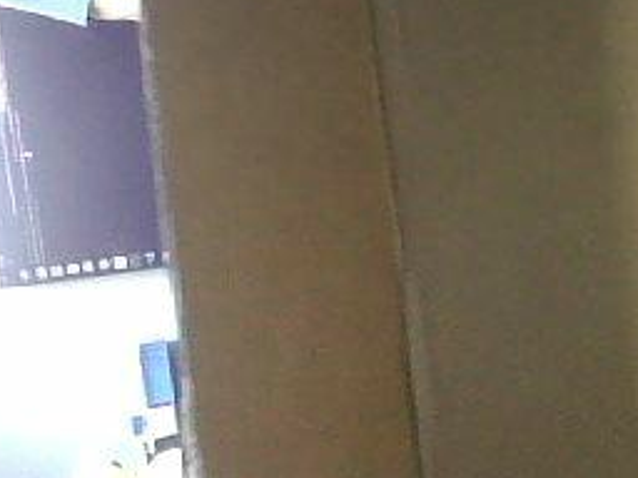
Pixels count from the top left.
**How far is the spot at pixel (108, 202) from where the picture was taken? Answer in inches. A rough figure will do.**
Its depth is about 225 in.

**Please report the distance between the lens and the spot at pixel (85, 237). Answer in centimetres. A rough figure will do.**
About 571 cm.

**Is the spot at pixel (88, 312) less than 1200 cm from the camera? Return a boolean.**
True

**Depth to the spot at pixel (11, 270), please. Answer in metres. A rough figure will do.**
The camera is 5.64 m from the spot at pixel (11, 270).

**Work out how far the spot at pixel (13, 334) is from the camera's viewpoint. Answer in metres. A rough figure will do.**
Approximately 5.54 m.

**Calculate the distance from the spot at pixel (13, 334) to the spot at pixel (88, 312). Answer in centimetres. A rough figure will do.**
That's roughly 33 cm.

